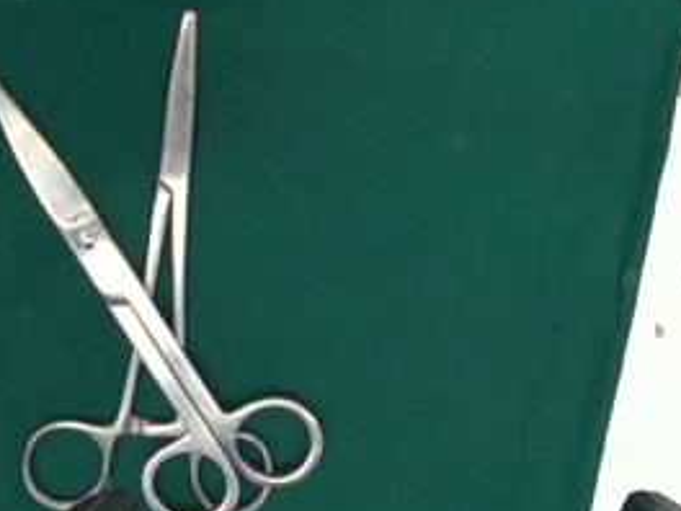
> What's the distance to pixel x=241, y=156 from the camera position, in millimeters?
~270mm.
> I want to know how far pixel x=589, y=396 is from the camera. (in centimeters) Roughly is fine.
~30cm.
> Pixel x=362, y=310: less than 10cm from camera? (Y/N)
N.
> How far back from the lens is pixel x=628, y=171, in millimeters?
~285mm.
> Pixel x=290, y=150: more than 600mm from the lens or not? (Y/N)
N.
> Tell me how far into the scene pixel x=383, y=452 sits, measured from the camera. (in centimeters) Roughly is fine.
~30cm.
